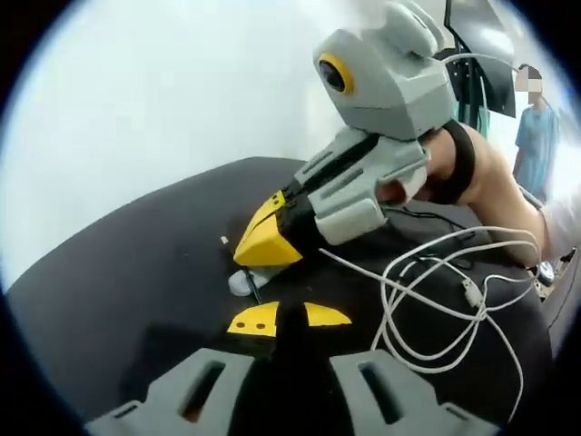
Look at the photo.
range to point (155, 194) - 11.0 inches.
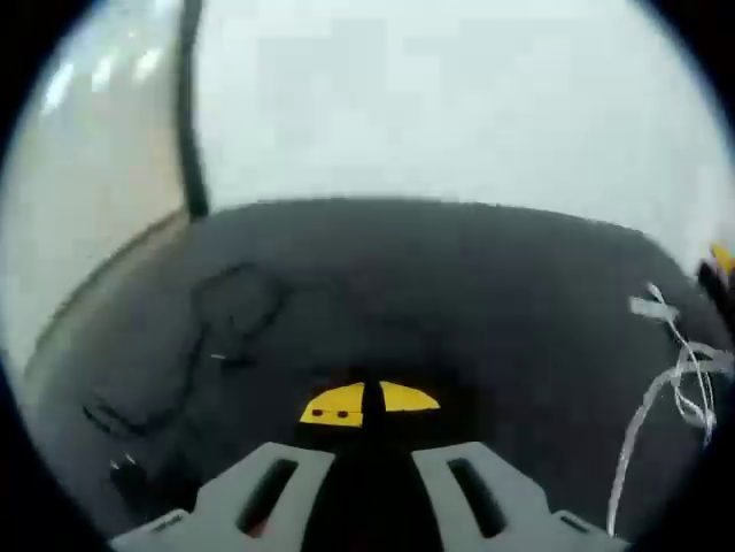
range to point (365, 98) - 13.4 inches.
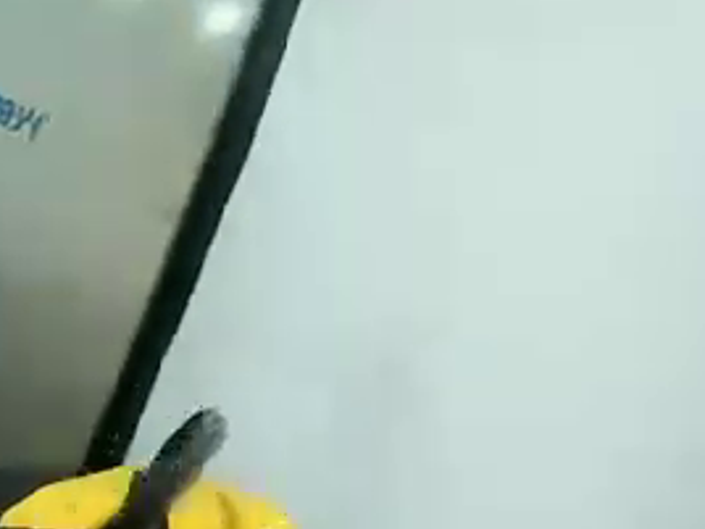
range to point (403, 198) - 28.4 inches.
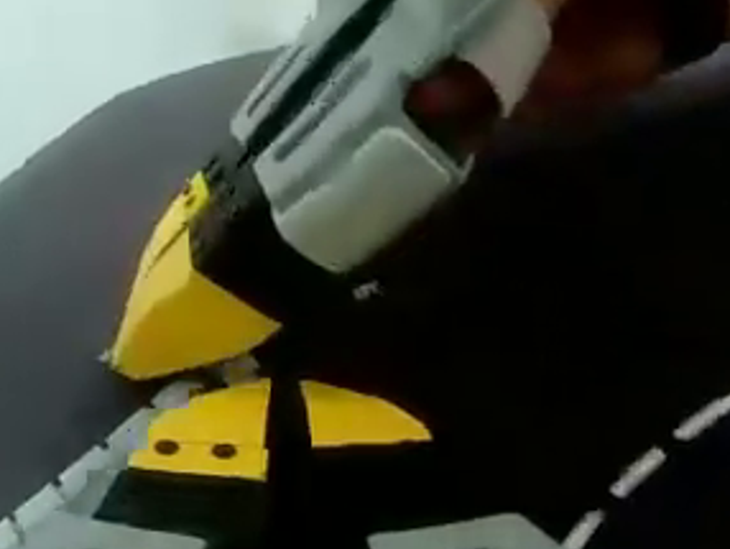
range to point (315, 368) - 5.5 inches.
